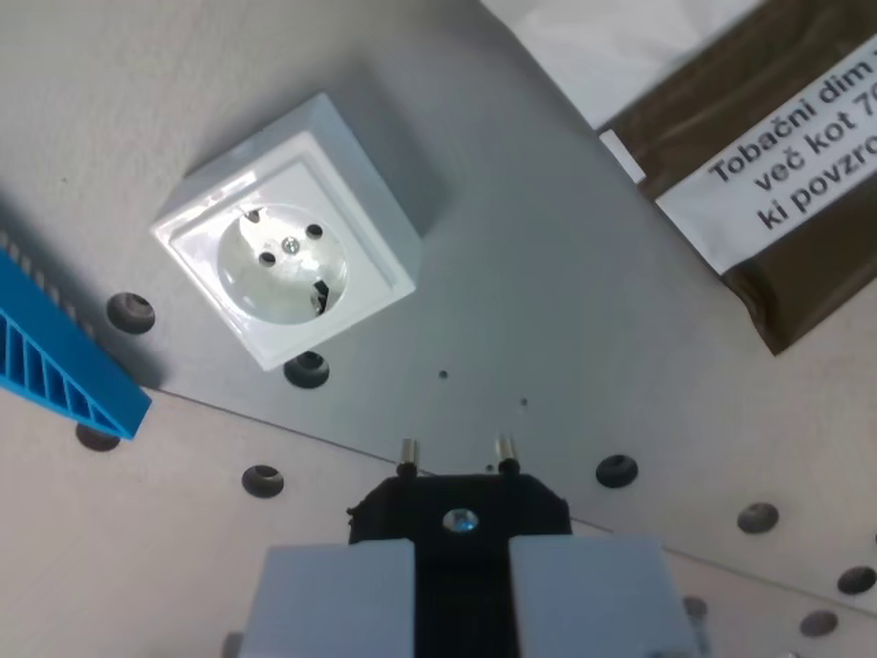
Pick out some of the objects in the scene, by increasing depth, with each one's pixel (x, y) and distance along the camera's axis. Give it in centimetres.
white power socket: [292, 235]; 27.3 cm
brown tobacco pouch: [783, 48]; 27.6 cm
blue plastic comb: [51, 361]; 29.2 cm

